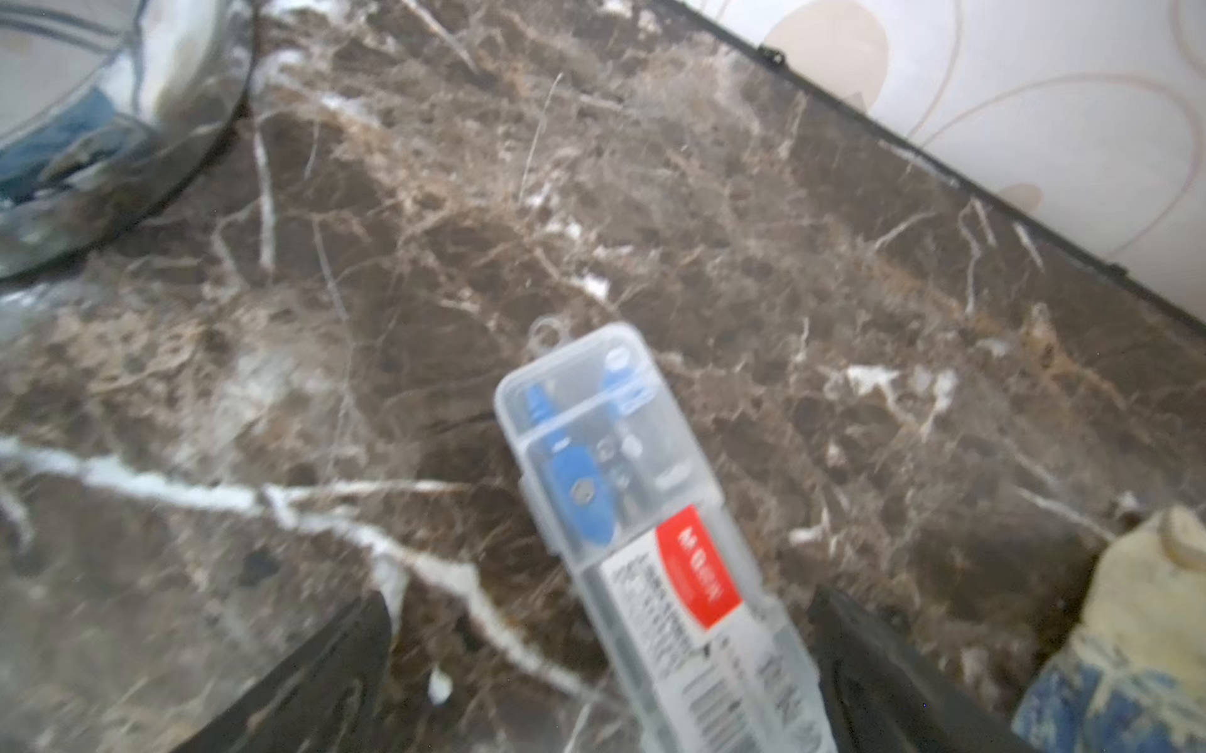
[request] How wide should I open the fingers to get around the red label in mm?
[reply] About 13 millimeters across.
